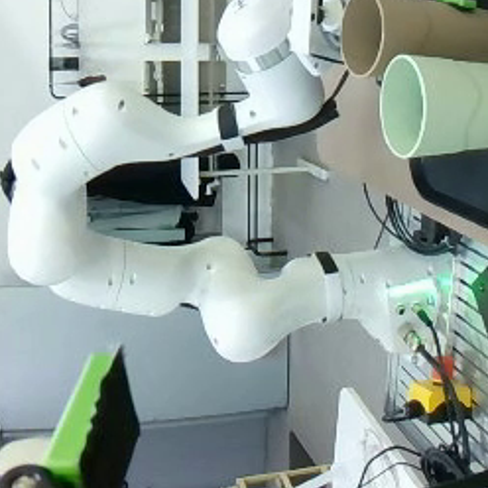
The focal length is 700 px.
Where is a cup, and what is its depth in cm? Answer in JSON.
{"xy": [443, 105], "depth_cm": 55.0}
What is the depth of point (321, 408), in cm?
402.2
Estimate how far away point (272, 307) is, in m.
1.04
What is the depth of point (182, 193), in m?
4.22
